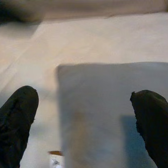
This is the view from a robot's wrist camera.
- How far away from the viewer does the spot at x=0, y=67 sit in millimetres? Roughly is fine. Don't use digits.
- Three hundred seventy-five millimetres
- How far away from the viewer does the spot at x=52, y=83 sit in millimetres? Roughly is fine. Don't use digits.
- Three hundred forty-nine millimetres
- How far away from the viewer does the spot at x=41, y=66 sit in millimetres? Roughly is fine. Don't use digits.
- Three hundred eighty-three millimetres
